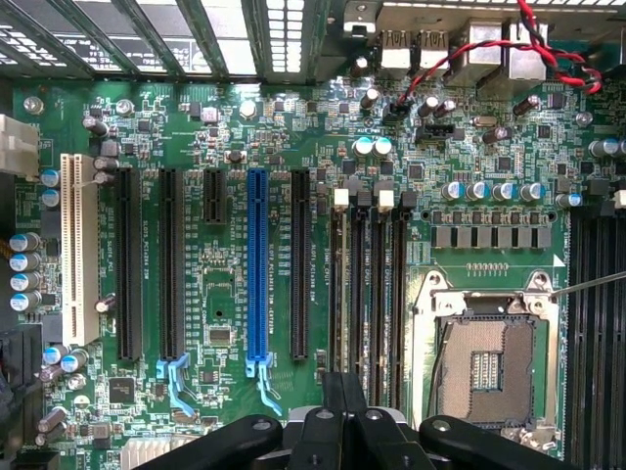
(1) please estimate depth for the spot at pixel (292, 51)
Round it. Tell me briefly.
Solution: Approximately 16 cm.
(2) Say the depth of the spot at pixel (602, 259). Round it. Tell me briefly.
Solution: I'd estimate 20 cm.
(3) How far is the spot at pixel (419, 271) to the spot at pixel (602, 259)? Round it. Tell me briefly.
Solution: roughly 10 cm
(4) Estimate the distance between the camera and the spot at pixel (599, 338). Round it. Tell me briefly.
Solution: 20 cm, roughly.
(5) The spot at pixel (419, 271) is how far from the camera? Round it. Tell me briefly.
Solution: Approximately 20 cm.
